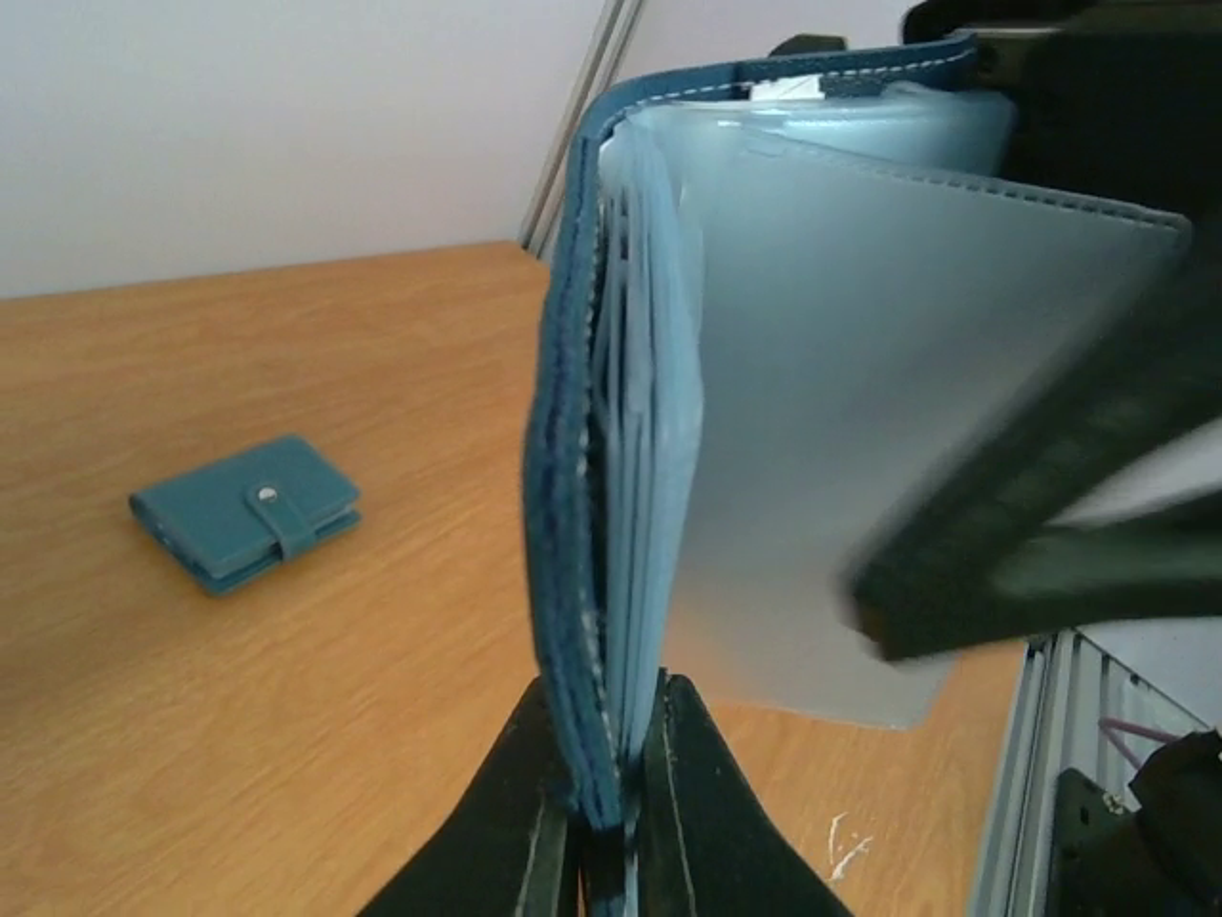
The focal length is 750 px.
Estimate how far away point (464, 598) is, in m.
0.46
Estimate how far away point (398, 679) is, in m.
0.40
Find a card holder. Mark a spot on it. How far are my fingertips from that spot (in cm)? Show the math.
Where the fingertips would meet: pixel (610, 717), depth ≈ 9.5 cm
Card holder: pixel (243, 514), depth ≈ 41.4 cm
Ahead = object depth - fingertip depth = 41.4 - 9.5 = 31.9 cm
Right of the fingertips ≈ -20.2 cm
Down from the fingertips ≈ 0.1 cm
Total distance = √(ahead² + right² + down²) = √(31.9² + (-20.2)² + 0.1²) = 37.8 cm
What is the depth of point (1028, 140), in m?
0.12
